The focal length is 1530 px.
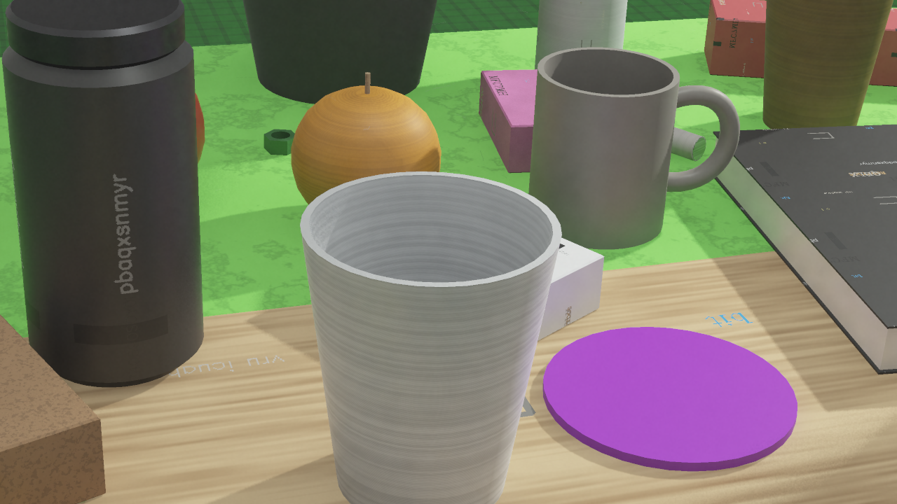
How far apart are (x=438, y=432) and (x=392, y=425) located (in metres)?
0.02

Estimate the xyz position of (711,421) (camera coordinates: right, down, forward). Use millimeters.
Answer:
(104, 67, 607)

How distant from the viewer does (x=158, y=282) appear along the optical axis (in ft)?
1.97

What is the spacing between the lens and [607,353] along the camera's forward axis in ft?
2.13

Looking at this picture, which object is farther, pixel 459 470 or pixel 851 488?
pixel 851 488

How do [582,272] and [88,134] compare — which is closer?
[88,134]

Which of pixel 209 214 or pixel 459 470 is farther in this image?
pixel 209 214

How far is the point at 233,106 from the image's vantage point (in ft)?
2.93

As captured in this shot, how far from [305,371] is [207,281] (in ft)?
0.30

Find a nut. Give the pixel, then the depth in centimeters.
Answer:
(279, 141), 82.9 centimeters

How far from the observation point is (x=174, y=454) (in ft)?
1.90

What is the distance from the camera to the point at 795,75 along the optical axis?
0.87 m

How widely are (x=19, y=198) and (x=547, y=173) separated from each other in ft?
0.86

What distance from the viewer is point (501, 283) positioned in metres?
0.49

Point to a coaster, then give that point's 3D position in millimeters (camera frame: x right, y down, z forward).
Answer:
(670, 399), at (90, 60, 620)

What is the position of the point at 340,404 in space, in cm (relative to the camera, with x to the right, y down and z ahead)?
(-3.7, 5.3, 53.1)

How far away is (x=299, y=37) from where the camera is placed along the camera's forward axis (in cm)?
87.7

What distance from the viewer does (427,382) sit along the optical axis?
1.663ft

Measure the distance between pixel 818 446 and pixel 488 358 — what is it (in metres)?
0.17
